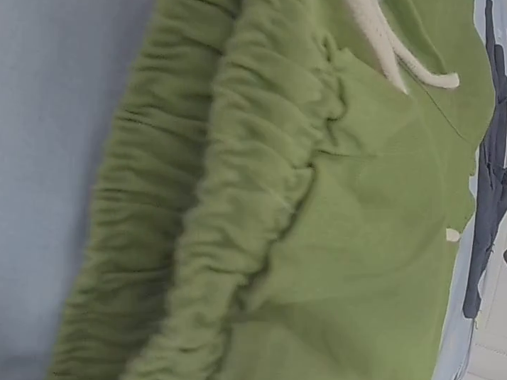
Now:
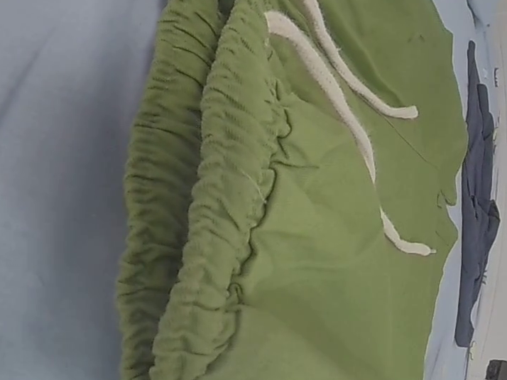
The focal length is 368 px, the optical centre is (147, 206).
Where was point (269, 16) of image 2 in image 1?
out of view
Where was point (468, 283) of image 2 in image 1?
[479, 254]
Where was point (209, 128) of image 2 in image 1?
[220, 119]
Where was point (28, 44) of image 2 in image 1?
out of view
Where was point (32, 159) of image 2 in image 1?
out of view
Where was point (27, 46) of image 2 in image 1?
out of view
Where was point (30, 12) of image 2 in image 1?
out of view
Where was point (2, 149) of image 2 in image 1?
out of view
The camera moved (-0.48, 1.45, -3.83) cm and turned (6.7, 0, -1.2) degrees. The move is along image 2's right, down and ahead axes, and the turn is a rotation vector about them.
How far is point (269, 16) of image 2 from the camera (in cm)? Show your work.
In image 1: out of view, so can't triangulate
Depth by eye ~ 11.6 cm
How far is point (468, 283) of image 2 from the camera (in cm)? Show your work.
In image 1: (479, 254)
Lens distortion: too large to triangulate
Depth by eye ~ 52.8 cm
